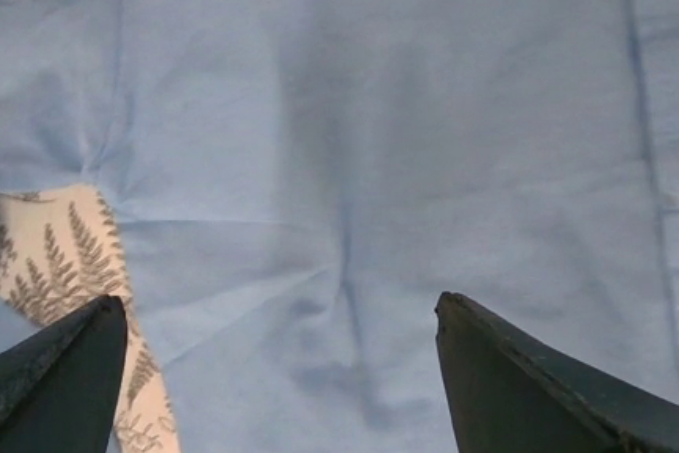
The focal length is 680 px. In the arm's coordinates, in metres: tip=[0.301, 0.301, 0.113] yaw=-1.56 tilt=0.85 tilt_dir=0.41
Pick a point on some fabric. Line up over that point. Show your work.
Fabric: pixel (367, 79)
Where the gripper would land: (398, 249)
Gap right in the picture ≈ -0.012 m
Gap up in the picture ≈ 0.059 m
Picture right, in the arm's axes = (cos(yaw), sin(yaw)) = (cos(-1.56), sin(-1.56)) = (0.011, -1.000)
Picture up, in the arm's axes = (-sin(yaw), cos(yaw)) = (1.000, 0.011)
Move = gap right × picture right + gap up × picture up = -0.012 × (0.011, -1.000) + 0.059 × (1.000, 0.011) = (0.059, 0.013) m
New position = tip + move = (0.301, 0.301) + (0.059, 0.013) = (0.360, 0.314) m
Distance to move = √(0.059² + 0.013²) = 0.060 m
Lined up before the move (within 0.02 m)? 0.060 ≥ 0.02, so no
